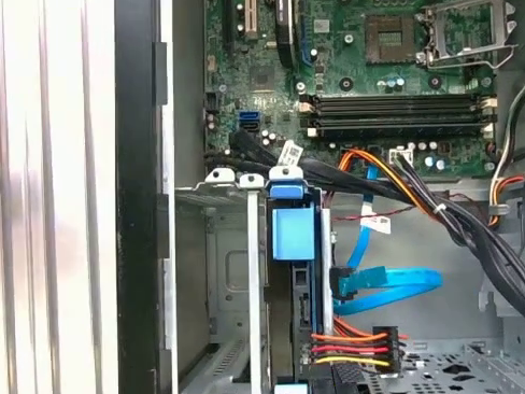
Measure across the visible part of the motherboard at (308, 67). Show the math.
Actual span ≈ 24.5 cm
Edges: (206, 67), (492, 67)
Apparent span = 492 - 206 = 286 px
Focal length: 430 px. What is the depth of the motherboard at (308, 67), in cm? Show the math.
Depth = focal length · actual span / apparent span = 430 · 24.5 / 286 = 36.8 cm
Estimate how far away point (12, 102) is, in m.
0.40
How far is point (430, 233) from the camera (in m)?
0.38
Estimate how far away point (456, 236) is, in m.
0.31
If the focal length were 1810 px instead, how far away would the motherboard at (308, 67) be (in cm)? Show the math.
Depth = focal length · actual span / apparent span = 1810 · 24.5 / 286 = 155.1 cm
